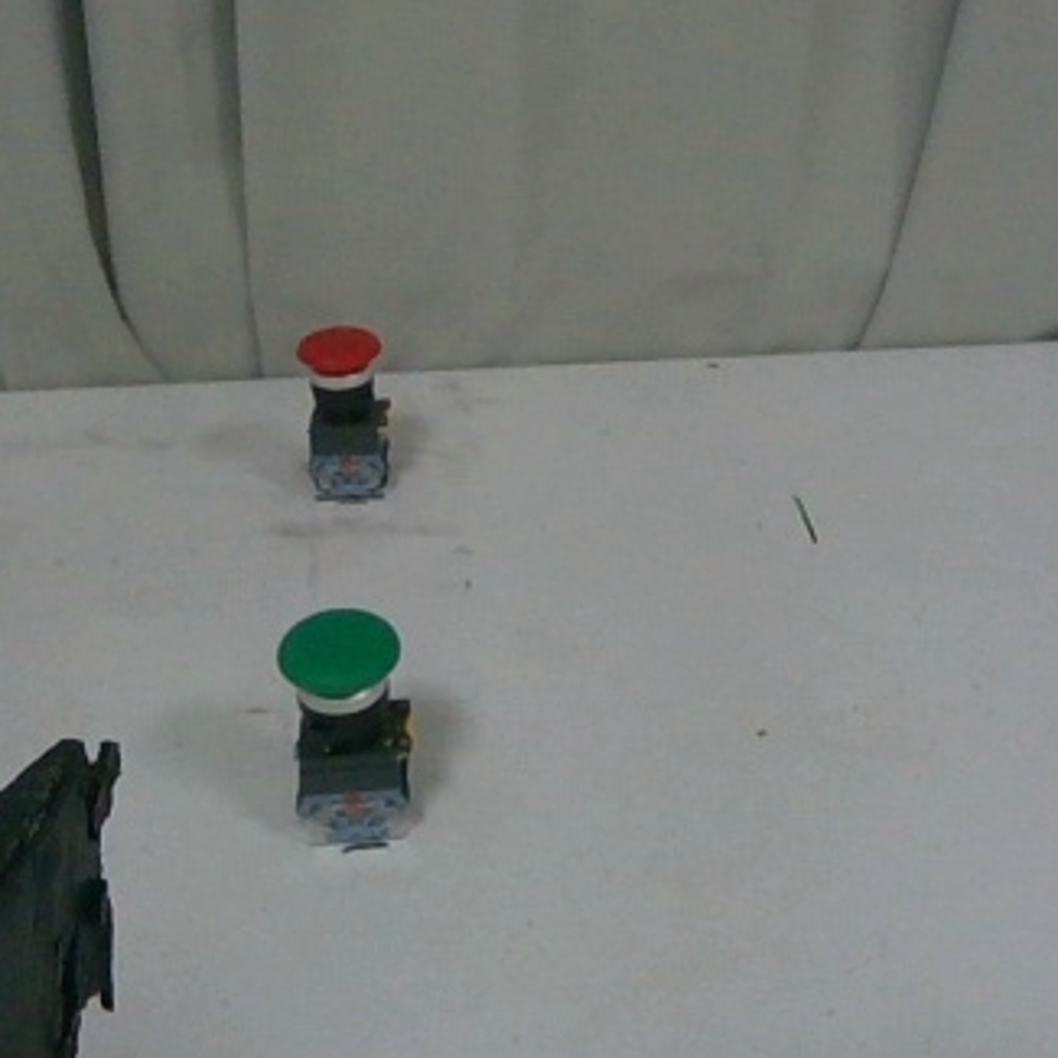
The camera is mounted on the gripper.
### Which of the red-capped button at (340,349) or the green-capped button at (340,652) sits with a smaller gap to the image's upper border?
the red-capped button

### If I tell someone to run a cable straight from the camera to one object, which needs less cable, the red-capped button at (340,349) or the green-capped button at (340,652)?
the green-capped button

### Is the green-capped button at (340,652)'s pixel x-coordinate less than half the image width?
yes

### To make the centring error on the green-capped button at (340,652) worse, should the camera be rotated right or left?
right

### Which would a lidar pulse from the camera bounce back from sooner: the red-capped button at (340,349) or the green-capped button at (340,652)?
the green-capped button

